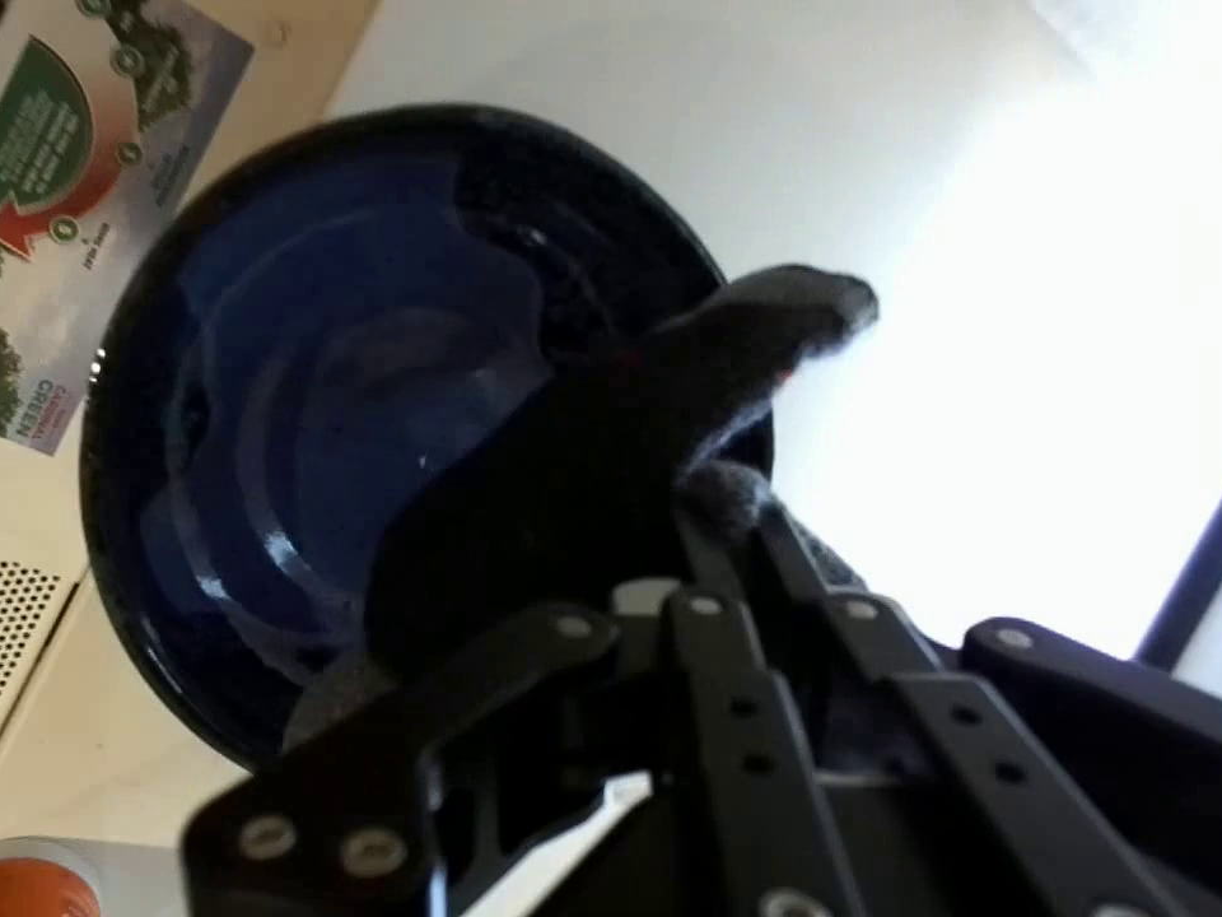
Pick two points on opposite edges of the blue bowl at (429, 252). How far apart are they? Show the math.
Real size ~ 16.0 cm
Opposite edges: (108, 611), (563, 130)
Size in pixels = sqrt((563 - 108)**2 + (611 - 130)**2) = 662 px
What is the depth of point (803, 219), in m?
0.34
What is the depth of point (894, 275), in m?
0.36
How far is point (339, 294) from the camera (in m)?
0.24
